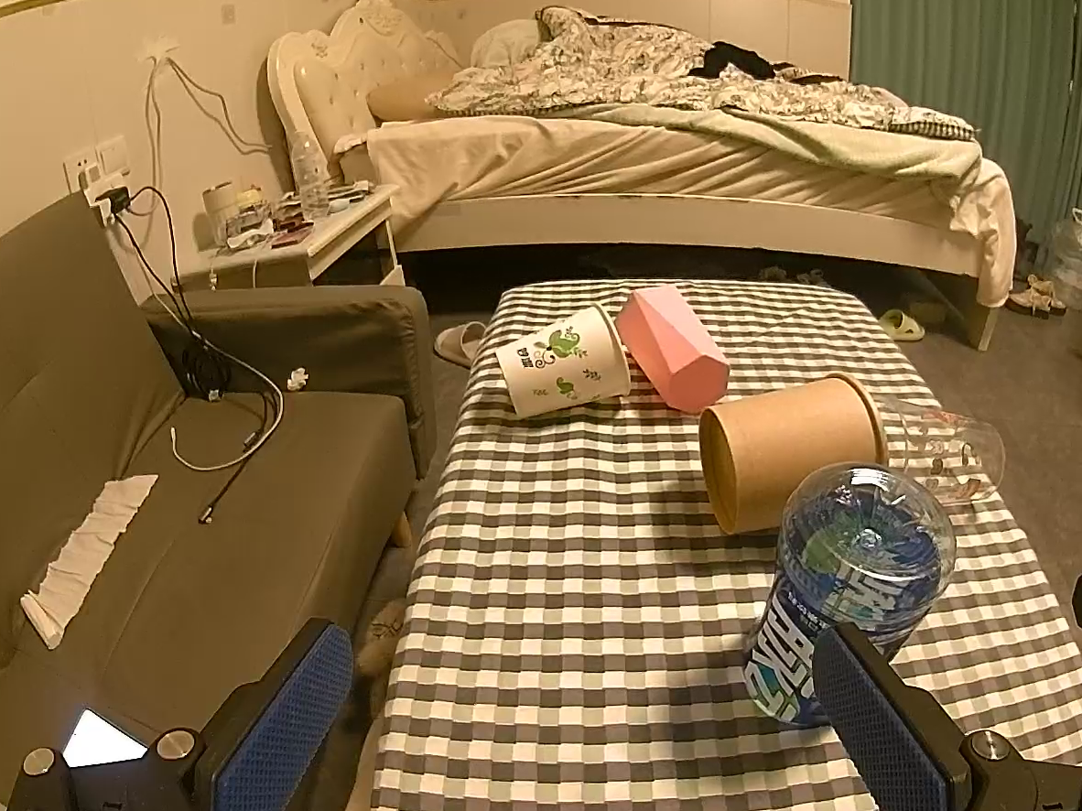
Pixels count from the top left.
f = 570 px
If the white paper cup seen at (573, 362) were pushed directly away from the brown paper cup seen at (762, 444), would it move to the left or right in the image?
left
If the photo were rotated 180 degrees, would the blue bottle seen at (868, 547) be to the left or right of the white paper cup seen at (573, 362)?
left
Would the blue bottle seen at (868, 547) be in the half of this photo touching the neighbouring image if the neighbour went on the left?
no
